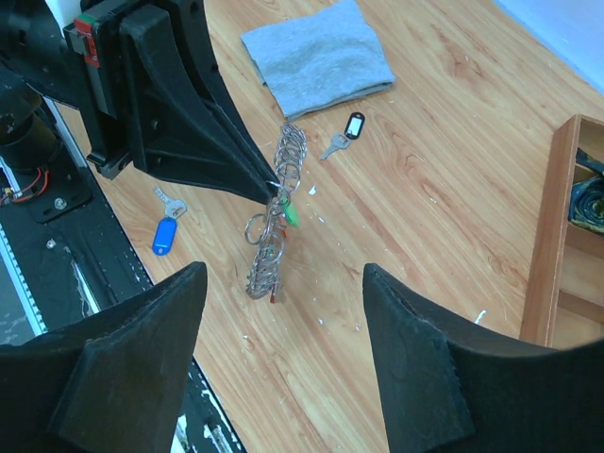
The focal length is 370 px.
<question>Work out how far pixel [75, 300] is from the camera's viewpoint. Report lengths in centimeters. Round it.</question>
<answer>roughly 41 cm</answer>
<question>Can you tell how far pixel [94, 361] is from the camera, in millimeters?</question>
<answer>roughly 66 mm</answer>
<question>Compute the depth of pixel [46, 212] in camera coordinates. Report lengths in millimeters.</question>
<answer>roughly 443 mm</answer>
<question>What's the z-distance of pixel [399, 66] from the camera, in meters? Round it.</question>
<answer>roughly 0.57 m</answer>
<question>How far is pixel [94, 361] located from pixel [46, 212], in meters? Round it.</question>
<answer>roughly 0.47 m</answer>
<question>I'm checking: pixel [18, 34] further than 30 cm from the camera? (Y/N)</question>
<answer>N</answer>
